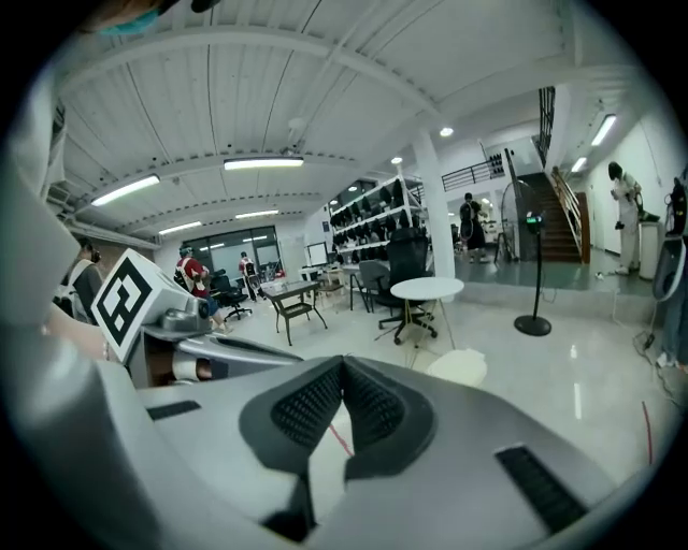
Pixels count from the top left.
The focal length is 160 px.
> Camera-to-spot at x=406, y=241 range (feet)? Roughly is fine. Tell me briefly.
Somewhere near 6 feet.
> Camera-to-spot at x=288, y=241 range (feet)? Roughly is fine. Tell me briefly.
Somewhere near 17 feet.
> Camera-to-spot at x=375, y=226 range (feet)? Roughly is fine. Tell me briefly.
Somewhere near 8 feet.
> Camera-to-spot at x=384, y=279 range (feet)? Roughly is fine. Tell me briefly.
Somewhere near 6 feet.
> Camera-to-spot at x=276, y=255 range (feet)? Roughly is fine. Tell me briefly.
Somewhere near 17 feet.
